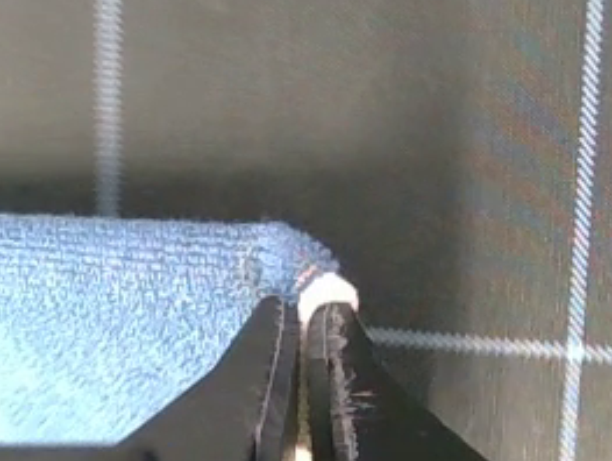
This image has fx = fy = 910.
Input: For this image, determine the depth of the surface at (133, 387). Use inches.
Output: 7.2
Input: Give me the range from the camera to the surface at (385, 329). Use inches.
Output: 7.7
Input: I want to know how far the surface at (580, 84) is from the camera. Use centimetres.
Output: 18.0
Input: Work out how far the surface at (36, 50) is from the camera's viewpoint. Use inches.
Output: 8.3
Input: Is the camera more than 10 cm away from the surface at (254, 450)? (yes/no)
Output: No
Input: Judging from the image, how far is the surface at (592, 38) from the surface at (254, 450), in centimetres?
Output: 12.5
